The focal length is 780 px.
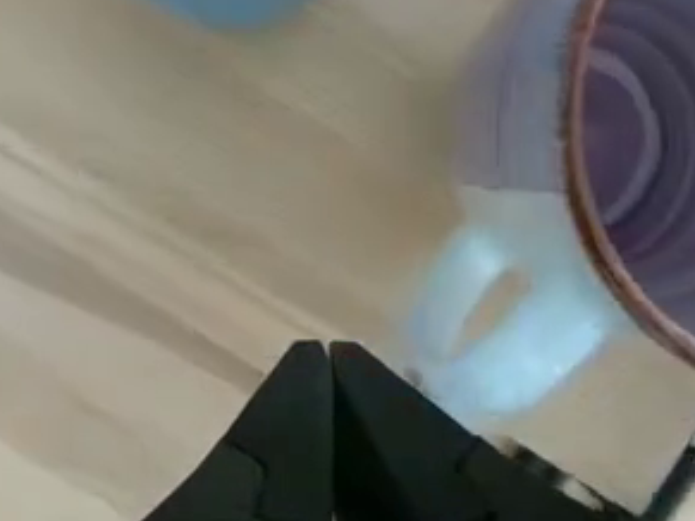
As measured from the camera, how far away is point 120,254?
351mm

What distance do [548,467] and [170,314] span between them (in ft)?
0.620

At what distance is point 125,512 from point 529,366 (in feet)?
0.735

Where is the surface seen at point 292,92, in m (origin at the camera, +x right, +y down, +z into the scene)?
(-0.016, -0.046, 0.212)

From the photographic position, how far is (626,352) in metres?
0.237

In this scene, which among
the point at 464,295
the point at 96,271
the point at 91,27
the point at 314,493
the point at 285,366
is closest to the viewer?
the point at 314,493

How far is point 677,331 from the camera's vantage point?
12.4cm

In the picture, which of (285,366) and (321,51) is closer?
(285,366)

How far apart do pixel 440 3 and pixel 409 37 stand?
1.3cm

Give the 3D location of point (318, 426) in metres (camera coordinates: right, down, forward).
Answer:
(-0.003, 0.017, 0.079)

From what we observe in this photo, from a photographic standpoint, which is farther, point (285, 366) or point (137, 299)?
point (137, 299)

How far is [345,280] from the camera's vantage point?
0.723 feet

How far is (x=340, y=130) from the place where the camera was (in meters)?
0.216

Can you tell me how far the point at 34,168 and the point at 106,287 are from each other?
0.063 m

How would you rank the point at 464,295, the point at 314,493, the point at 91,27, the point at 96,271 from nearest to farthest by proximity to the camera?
the point at 314,493 → the point at 91,27 → the point at 464,295 → the point at 96,271

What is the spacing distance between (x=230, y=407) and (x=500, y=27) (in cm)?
22.3

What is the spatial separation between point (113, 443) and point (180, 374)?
0.045 m

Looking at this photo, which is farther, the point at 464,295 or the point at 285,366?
the point at 464,295

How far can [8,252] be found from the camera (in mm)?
342

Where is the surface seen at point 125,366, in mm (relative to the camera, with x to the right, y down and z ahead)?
(-104, 50, 356)

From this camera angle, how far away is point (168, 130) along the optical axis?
20.8cm

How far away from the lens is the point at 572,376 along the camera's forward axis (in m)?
0.234

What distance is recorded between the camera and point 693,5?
7.20 inches
